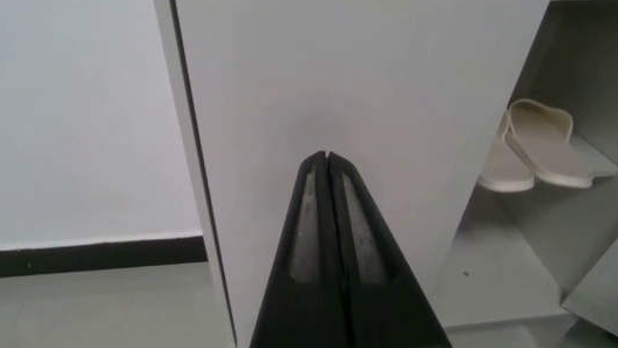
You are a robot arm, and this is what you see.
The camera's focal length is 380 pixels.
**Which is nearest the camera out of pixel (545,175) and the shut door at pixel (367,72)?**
the shut door at pixel (367,72)

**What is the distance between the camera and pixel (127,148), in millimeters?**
roughly 600 millimeters

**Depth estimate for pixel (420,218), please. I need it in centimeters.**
roughly 37.1 centimeters

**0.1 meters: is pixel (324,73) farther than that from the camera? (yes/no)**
yes

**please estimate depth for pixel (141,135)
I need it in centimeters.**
roughly 59.0 centimeters

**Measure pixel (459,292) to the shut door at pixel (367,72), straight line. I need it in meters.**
roughly 0.453 meters

